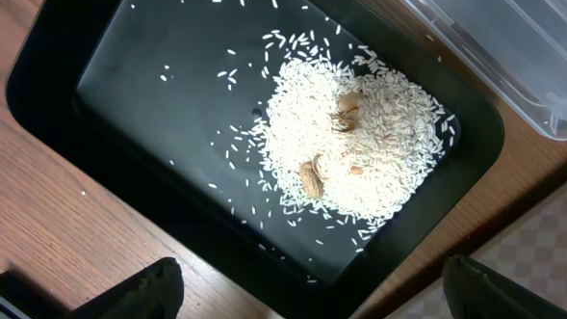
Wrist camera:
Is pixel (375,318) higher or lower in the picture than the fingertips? In the picture, pixel (375,318) appears lower than the fingertips.
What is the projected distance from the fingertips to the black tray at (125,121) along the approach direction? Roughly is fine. The black tray at (125,121): 16 centimetres.
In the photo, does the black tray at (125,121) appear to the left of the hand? yes
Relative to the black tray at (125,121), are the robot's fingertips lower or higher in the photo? The robot's fingertips are lower in the photo.
